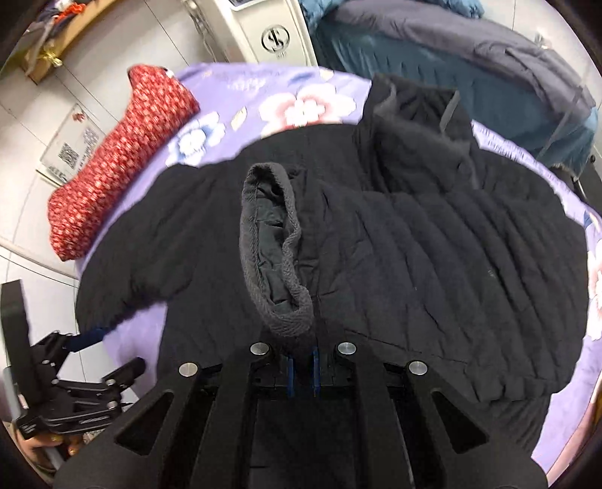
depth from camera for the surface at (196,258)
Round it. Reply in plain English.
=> The camera sees the surface at (196,258) at a depth of 23 centimetres.
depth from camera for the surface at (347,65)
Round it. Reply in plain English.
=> The camera sees the surface at (347,65) at a depth of 102 centimetres.
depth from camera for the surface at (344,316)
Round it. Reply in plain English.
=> The camera sees the surface at (344,316) at a depth of 16 centimetres.
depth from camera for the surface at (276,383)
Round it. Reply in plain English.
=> The camera sees the surface at (276,383) at a depth of 7 centimetres.
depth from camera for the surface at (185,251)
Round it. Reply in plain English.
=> The camera sees the surface at (185,251) at a depth of 23 centimetres.
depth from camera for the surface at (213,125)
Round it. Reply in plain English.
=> The camera sees the surface at (213,125) at a depth of 39 centimetres.
